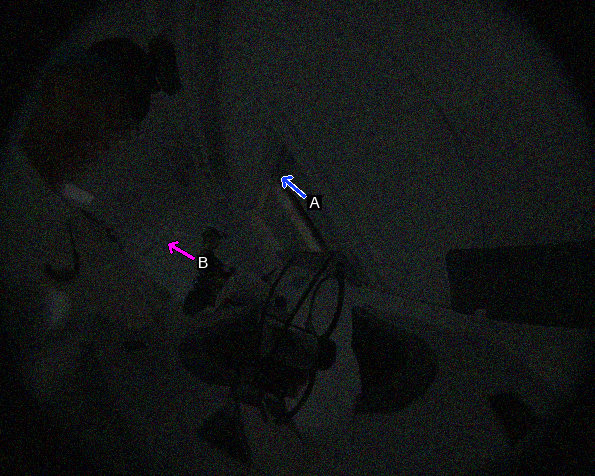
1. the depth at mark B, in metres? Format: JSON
{"answer_m": 1.99}
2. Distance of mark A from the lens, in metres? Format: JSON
{"answer_m": 1.25}
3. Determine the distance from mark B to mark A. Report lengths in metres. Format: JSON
{"answer_m": 2.40}
